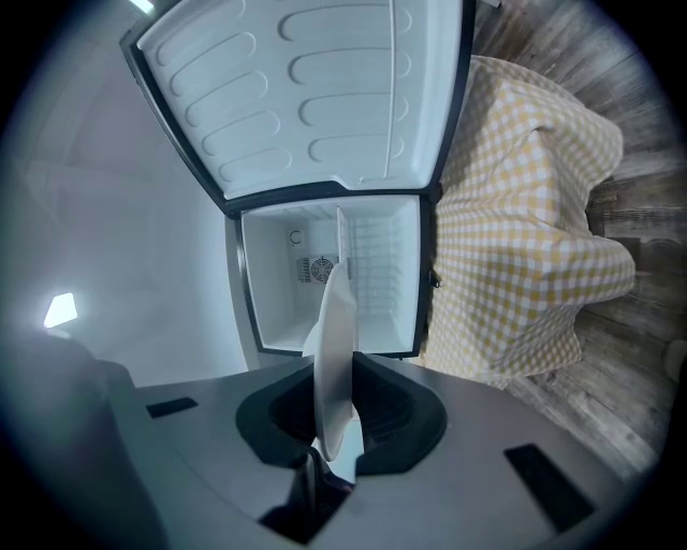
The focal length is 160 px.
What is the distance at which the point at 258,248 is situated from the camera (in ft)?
1.35

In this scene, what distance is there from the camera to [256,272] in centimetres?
40.5

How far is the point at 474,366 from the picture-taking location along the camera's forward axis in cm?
19.5

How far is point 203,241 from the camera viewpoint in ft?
4.50

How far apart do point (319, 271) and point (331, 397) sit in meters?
0.49

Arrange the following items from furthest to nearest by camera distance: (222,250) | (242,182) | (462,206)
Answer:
(222,250) > (242,182) > (462,206)

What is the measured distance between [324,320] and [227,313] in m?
1.79

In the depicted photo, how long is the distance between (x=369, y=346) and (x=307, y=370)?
14.37 inches

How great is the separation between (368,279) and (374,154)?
40.2 cm

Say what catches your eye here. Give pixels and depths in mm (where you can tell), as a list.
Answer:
- plate (335, 333)
- fridge (322, 275): 566 mm

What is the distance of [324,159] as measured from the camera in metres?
0.23

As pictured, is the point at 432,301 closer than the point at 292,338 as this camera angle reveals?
Yes

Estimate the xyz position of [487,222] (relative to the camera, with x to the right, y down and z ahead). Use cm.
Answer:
(19.8, -7.2, 17.5)

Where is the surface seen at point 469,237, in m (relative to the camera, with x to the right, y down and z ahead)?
(0.201, -0.059, 0.219)

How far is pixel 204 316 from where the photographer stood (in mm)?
1492

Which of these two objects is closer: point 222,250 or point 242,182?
point 242,182

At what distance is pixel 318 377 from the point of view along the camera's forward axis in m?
0.08

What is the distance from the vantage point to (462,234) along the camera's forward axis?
23.8 centimetres
